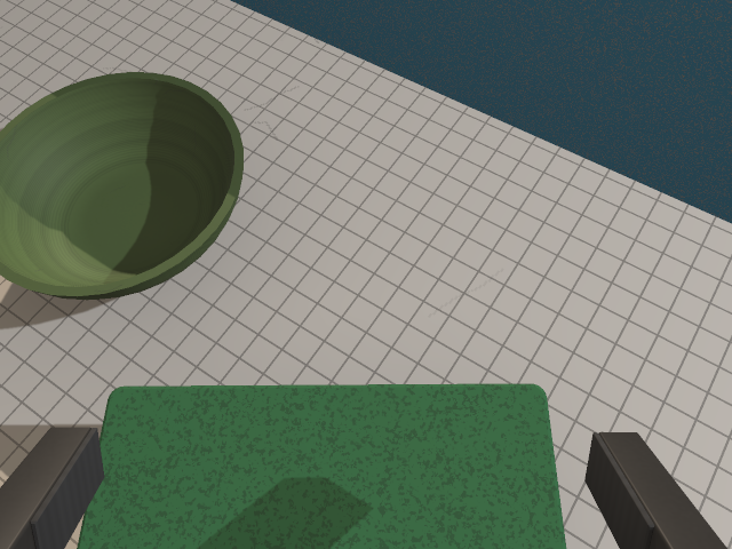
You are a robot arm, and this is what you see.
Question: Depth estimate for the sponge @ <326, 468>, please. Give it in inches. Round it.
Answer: It's about 6in away.

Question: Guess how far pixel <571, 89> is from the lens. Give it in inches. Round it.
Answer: It's 26in away.

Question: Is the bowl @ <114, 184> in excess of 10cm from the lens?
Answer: Yep

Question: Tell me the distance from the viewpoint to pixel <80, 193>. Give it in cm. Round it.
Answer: I'd estimate 23cm.

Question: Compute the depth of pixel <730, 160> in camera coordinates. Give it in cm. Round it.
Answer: Roughly 63cm from the viewpoint.

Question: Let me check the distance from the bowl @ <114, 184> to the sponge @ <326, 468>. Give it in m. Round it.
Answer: Best guess: 0.14m.

